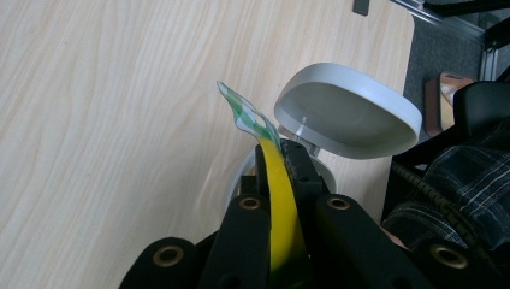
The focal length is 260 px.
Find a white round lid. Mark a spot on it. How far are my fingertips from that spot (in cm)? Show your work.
Where the fingertips would meet: pixel (277, 161), depth: about 11.4 cm
White round lid: pixel (337, 107), depth: about 15.0 cm
Forward = object depth - fingertip depth = 15.0 - 11.4 = 3.6 cm
Right of the fingertips: about 3.8 cm
Down from the fingertips: about -2.9 cm
Distance = sqrt(forward^2 + right^2 + down^2) = sqrt(3.6^2 + 3.8^2 + (-2.9)^2) = 6.0 cm
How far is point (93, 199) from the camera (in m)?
0.252
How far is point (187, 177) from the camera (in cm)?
27.2
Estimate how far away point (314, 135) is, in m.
0.192
